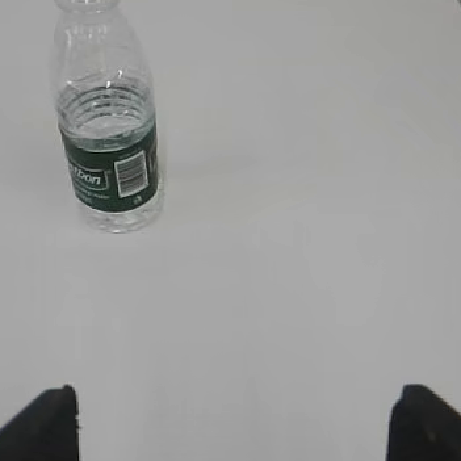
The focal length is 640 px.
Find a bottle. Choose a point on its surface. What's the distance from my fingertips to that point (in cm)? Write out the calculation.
Where the fingertips would meet: at (229, 408), depth ≈ 12.1 cm
Bottle: at (109, 120), depth ≈ 38.0 cm
Forward = object depth - fingertip depth = 38.0 - 12.1 = 25.9 cm
Right of the fingertips ≈ -7.3 cm
Down from the fingertips ≈ -11.5 cm
Distance = sqrt(forward^2 + right^2 + down^2) = sqrt(25.9^2 + (-7.3)^2 + (-11.5)^2) = 29.3 cm
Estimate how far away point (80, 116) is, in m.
0.375
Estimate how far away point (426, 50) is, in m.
0.591
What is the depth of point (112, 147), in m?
0.392
